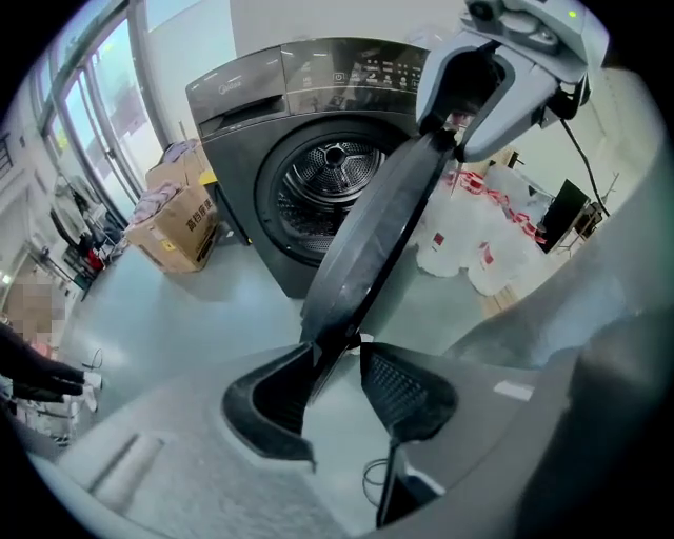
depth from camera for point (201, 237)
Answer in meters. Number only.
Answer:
0.936
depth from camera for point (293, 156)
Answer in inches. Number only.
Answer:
11.6
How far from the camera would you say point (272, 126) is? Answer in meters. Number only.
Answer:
0.233
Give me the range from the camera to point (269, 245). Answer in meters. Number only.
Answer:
0.485
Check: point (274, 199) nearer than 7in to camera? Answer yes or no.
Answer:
no
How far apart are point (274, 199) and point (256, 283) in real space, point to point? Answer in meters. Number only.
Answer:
0.643
